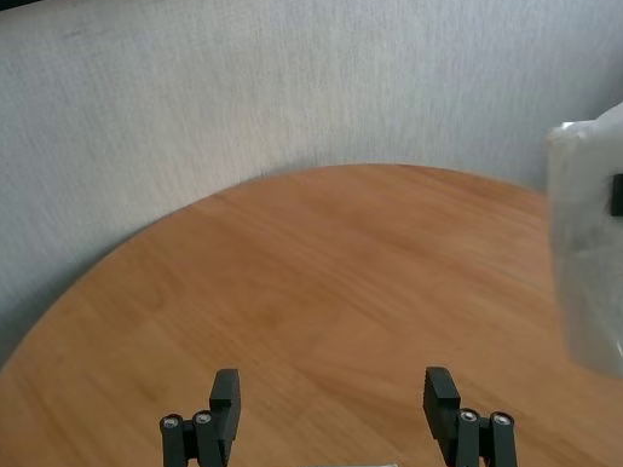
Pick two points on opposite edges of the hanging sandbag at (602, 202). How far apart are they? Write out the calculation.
Actual span ≈ 12.8 cm
Opposite edges: (587, 367), (611, 108)
Span in pixels = √((611 - 587)² + (367 - 108)²) = 260 px
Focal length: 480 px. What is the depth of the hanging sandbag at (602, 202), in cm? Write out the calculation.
Depth = focal length · actual span / span in pixels = 480 · 12.8 / 260 = 23.6 cm
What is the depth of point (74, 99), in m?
0.421
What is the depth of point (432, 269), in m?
0.430
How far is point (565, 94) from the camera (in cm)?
83.0
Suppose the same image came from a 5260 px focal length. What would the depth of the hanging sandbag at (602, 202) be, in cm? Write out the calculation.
Depth = focal length · actual span / span in pixels = 5260 · 12.8 / 260 = 259.0 cm
